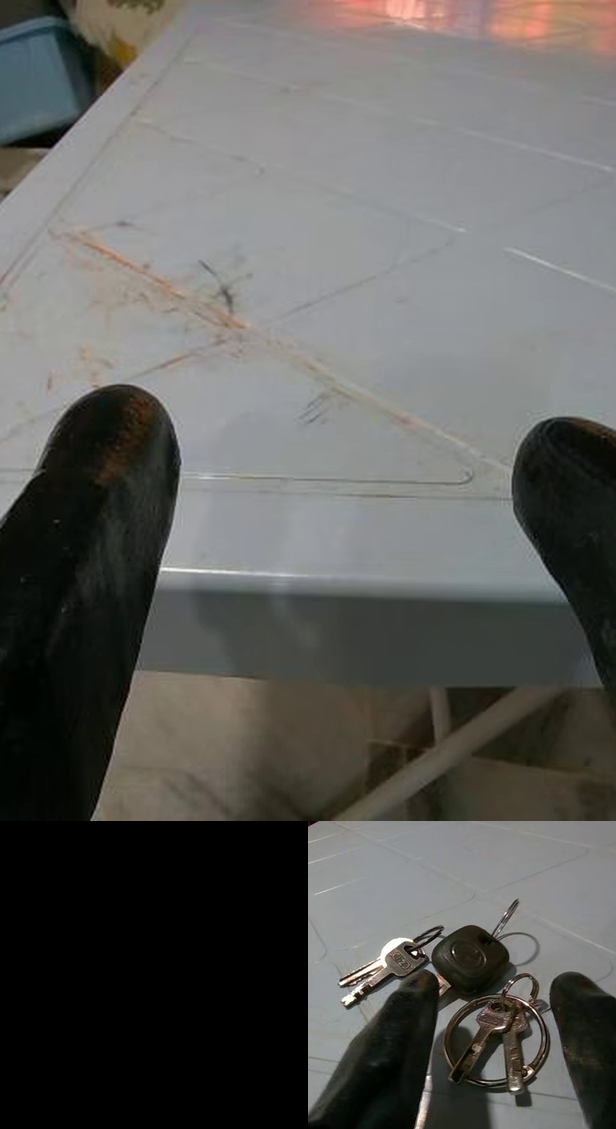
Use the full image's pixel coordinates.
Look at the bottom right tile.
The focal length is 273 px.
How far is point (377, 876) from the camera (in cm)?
25.9
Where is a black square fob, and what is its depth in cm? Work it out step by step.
Position in the image: (470, 957)
Endpoints: (447, 936), (494, 981)
Apparent span = √((494 - 447)² + (981 - 936)²) = 65 px
True span ≈ 3.2 cm
Depth = focal length × true span / apparent span = 273 × 3.2 / 65 = 13.4 cm
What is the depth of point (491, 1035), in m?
0.108
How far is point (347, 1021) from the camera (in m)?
0.130
